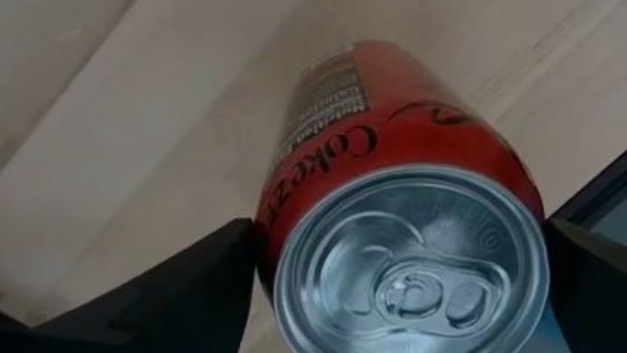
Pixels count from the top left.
Locate a red cola can with one point. Answer: [399, 254]
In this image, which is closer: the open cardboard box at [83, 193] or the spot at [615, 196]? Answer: No open cardboard box in view, so I can't say.
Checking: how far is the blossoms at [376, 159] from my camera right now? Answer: I'd need a view that shows the blossoms, and this one doesn't.
